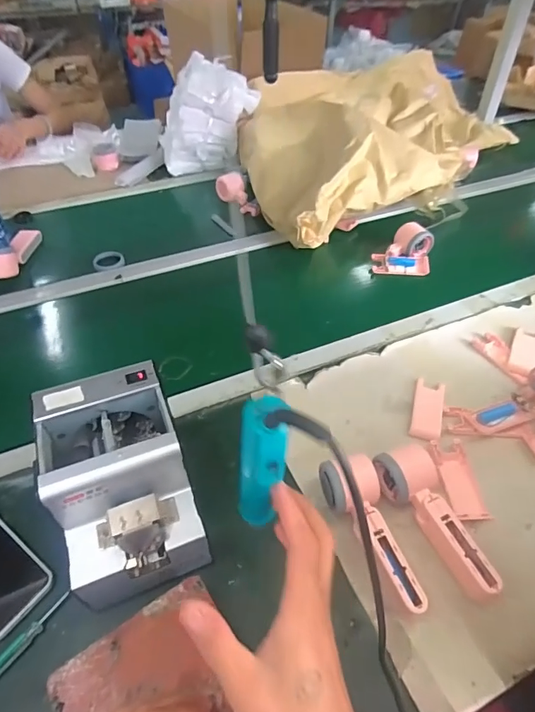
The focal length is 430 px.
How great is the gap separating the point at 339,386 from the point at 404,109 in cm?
77.9

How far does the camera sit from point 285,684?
0.265 m

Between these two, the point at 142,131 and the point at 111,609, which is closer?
the point at 111,609

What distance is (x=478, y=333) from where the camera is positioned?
70.2 centimetres

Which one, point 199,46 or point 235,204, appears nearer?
point 235,204

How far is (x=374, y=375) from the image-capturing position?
64.5 cm

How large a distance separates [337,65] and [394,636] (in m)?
2.164

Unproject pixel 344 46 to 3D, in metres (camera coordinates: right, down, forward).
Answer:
(0.354, -1.434, 2.010)

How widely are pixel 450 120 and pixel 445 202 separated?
0.534 meters

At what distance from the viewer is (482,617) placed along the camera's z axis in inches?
17.07

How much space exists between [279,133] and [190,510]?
85.2 centimetres

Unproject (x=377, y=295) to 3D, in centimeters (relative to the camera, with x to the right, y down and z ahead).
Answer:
(25.4, -14.1, 100.5)

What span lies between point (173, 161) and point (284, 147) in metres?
0.304

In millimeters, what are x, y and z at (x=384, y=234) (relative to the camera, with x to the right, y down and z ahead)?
(259, -270, 964)

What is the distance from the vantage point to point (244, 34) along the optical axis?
1286 millimetres

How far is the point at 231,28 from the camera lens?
1.287 meters

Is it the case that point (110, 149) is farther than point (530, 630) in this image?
Yes

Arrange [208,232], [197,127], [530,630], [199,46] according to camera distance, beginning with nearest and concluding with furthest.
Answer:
[530,630] → [197,127] → [208,232] → [199,46]

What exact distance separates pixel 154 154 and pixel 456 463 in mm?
1047

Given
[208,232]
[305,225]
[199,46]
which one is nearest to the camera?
[305,225]

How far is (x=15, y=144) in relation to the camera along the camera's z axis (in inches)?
45.53

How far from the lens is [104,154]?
43.71 inches

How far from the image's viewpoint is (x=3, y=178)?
1034 millimetres
